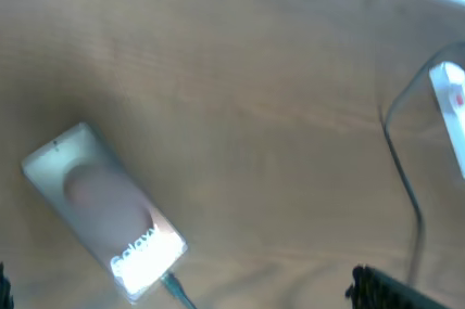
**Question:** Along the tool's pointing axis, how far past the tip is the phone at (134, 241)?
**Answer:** approx. 20.1 cm

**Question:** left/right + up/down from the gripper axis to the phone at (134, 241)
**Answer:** left by 5.0 cm / down by 14.8 cm

